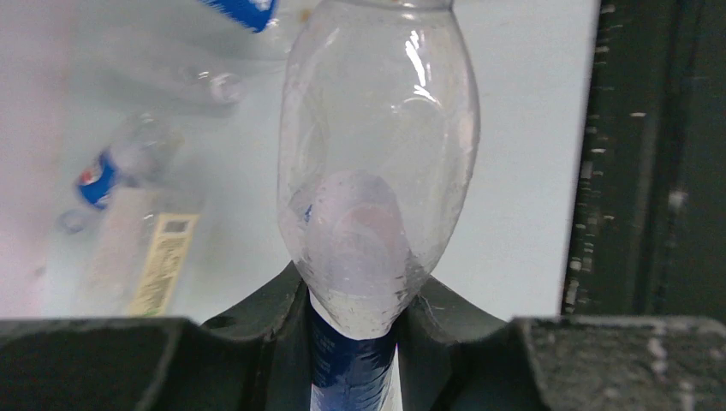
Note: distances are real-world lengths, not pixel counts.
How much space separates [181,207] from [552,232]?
384mm

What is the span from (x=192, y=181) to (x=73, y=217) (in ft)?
0.67

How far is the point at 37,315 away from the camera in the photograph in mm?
568

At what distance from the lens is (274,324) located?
7.2cm

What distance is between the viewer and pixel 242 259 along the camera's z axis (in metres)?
0.42

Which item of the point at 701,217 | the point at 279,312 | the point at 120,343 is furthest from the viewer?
the point at 701,217

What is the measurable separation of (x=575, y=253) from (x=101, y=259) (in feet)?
1.60

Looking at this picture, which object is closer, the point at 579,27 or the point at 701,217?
the point at 701,217

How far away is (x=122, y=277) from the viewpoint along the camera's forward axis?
1.333ft

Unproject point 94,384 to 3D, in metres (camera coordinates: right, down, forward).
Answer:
(-0.023, 0.015, 0.030)

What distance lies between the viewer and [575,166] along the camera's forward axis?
0.31m

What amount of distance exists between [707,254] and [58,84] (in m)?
0.82

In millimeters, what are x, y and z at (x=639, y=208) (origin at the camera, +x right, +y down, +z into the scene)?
(214, 2, 286)

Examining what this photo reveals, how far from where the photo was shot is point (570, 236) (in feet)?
1.00

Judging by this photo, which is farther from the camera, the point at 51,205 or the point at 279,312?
the point at 51,205

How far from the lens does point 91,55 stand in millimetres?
546

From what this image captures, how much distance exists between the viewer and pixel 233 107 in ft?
1.44
